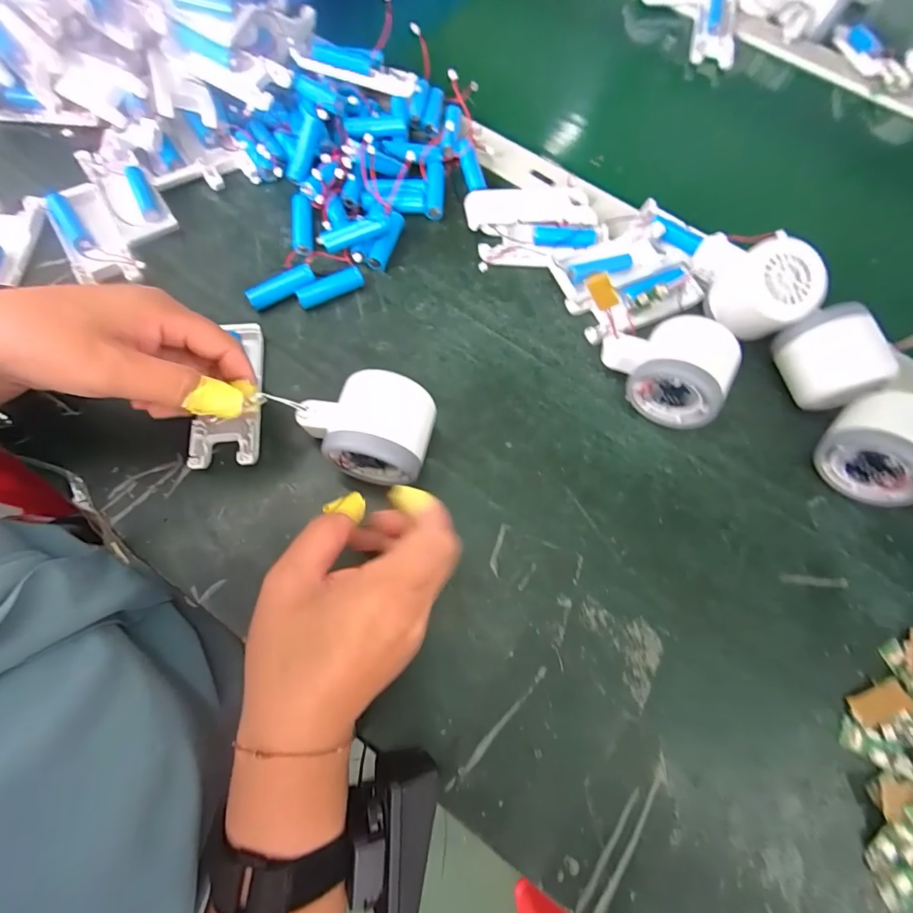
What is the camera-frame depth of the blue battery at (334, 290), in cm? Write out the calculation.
Opposite edges: (298, 301), (362, 274)
True size across the view ~ 5.3 cm
Size in the image = sqrt((362 - 298)**2 + (301 - 274)**2) = 69 px
Focal length ~ 460 px
Depth = focal length * true size / size in the image = 460 * 5.3 / 69 = 35.3 cm
